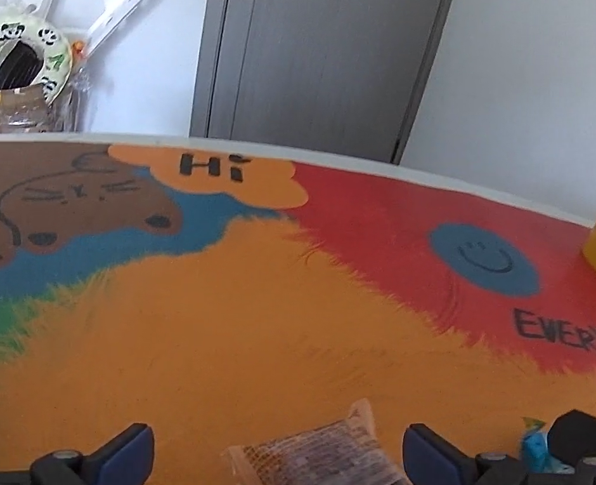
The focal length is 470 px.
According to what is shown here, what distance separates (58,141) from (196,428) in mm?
294

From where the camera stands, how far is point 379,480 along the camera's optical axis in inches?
5.71

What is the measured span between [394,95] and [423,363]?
1.733 m

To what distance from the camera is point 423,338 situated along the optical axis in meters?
0.247

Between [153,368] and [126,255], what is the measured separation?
8.3 centimetres

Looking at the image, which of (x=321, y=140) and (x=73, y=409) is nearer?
(x=73, y=409)

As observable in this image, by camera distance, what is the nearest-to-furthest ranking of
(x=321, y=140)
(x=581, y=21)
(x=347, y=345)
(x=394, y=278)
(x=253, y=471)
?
(x=253, y=471) → (x=347, y=345) → (x=394, y=278) → (x=581, y=21) → (x=321, y=140)

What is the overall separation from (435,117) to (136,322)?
163.5 cm

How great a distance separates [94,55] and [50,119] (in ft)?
1.013

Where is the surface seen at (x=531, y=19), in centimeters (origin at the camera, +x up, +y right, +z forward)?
(64.4, 64.2, 110.0)

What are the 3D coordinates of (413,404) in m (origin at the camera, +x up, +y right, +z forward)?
(-0.074, 0.054, 0.206)

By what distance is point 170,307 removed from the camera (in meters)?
0.226

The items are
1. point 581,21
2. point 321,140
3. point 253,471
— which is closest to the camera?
point 253,471

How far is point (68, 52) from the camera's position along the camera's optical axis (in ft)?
4.114

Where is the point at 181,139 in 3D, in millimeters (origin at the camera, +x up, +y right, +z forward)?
(92, -101, 399)

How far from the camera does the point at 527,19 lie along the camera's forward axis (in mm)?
1122

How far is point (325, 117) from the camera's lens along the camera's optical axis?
183.1 cm

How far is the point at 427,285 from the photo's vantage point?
28.9 cm

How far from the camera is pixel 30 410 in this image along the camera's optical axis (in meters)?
0.159

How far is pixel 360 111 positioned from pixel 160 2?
0.869 m

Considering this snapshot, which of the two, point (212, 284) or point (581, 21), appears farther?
point (581, 21)

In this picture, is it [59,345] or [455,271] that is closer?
[59,345]

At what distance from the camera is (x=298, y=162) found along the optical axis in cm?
39.7
